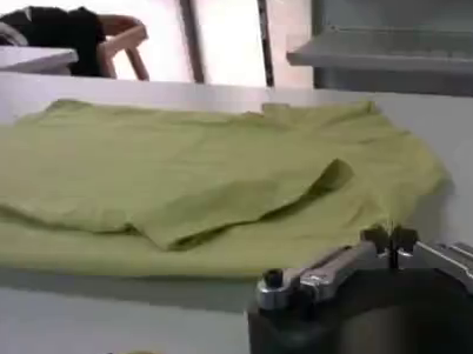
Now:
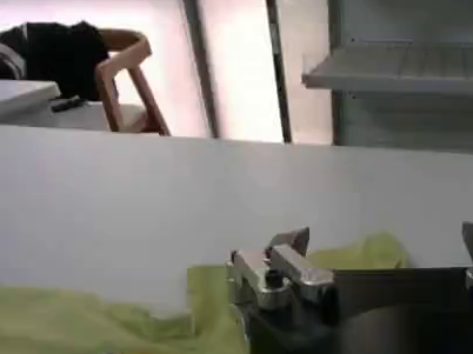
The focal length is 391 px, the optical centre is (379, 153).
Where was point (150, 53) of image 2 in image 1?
[146, 37]
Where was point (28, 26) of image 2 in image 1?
[31, 10]
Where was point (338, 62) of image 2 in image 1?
[319, 43]
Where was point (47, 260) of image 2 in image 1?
[111, 138]
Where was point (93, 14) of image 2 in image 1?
[92, 0]
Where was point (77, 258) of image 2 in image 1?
[130, 137]
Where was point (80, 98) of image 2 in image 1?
hidden
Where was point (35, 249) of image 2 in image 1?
[101, 134]
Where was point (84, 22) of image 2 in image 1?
[82, 8]
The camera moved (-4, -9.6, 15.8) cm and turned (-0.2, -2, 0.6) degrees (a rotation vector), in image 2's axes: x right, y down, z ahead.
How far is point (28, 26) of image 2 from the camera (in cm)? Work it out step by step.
Match in image 1: (31, 10)
Lens distortion: too large to triangulate
Estimated depth ≈ 148.1 cm
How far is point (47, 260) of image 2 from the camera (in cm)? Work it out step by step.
Match in image 1: (111, 138)
Lens distortion: too large to triangulate
Estimated depth ≈ 29.2 cm
